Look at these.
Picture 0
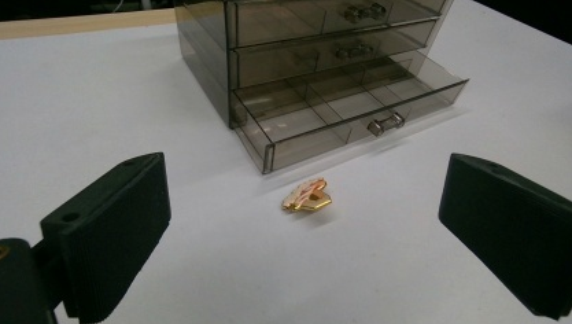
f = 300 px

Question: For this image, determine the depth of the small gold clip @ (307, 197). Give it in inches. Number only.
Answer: 8.0

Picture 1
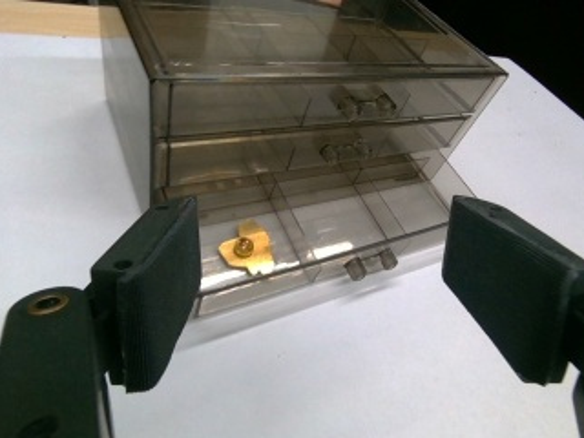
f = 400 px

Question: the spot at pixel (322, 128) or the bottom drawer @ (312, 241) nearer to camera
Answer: spot at pixel (322, 128)

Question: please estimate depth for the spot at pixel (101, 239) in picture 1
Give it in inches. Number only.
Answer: 8.7

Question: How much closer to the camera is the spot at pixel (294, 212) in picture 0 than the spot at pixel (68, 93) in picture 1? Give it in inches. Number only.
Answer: 3.3

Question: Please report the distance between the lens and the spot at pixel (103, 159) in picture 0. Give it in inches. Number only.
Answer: 8.5

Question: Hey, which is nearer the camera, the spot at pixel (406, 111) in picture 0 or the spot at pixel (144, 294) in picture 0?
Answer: spot at pixel (144, 294) in picture 0

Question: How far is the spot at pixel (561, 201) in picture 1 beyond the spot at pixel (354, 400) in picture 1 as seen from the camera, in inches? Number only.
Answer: 6.9

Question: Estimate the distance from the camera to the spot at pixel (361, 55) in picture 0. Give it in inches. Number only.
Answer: 10.4

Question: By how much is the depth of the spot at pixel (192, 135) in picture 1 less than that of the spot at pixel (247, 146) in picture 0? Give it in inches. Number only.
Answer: 1.9

